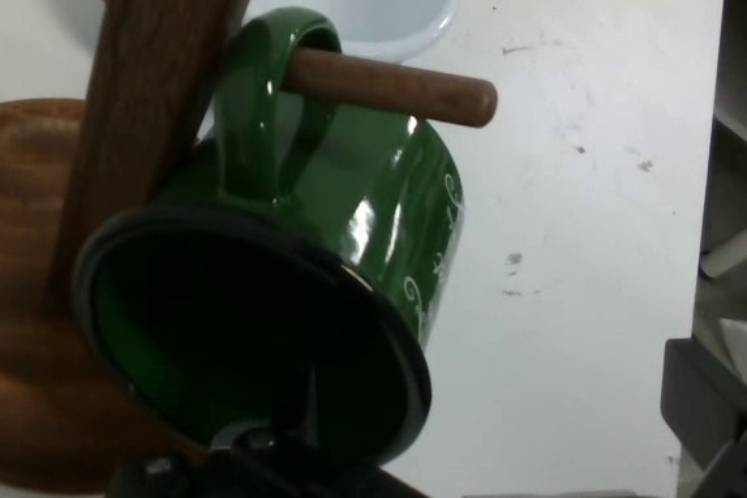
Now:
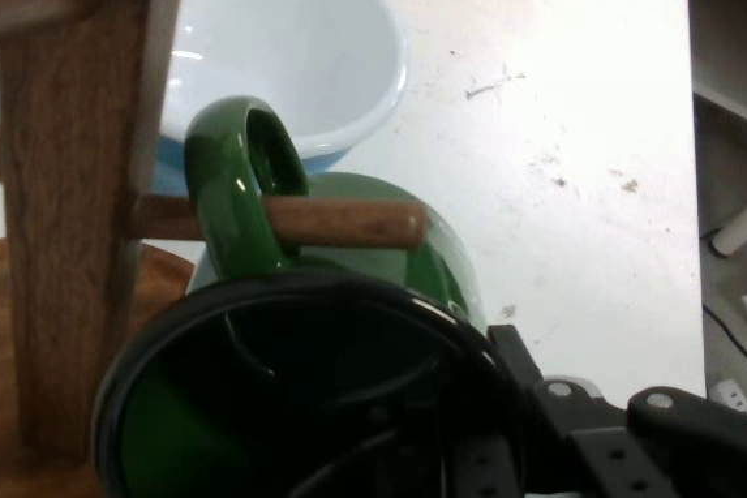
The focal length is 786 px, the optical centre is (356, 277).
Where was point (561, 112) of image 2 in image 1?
[590, 85]
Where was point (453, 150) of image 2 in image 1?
hidden
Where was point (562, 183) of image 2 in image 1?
[582, 150]
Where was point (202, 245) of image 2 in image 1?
hidden
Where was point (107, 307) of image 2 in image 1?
[173, 142]
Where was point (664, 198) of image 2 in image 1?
[674, 184]
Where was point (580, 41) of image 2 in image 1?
[618, 22]
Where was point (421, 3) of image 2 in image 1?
out of view
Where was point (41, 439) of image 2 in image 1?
[68, 285]
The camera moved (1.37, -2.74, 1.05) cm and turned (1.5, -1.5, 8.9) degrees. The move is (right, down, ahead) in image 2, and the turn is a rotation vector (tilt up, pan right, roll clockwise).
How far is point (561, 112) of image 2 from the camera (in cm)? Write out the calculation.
In image 1: (590, 85)
Lens distortion: small
With the camera's turn undone = (590, 85) rotated by (-1.5, 1.5, -8.9) degrees = (580, 70)
Parallax in y = 70 − 112 = -42 px
Pixels from centre = 70 − 277 = -207 px
Depth = (focal length × move down − pixels from centre × move ahead) / parallax = (786 × (-2.74) − (-207) × 1.05) / (-42) = (-2153.64 − (-217.35)) / (-42) = -1936.29 / (-42) = 46.1 cm
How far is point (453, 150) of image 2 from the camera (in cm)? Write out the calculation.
In image 1: hidden, so can't triangulate
Depth by eye ≈ 41.5 cm
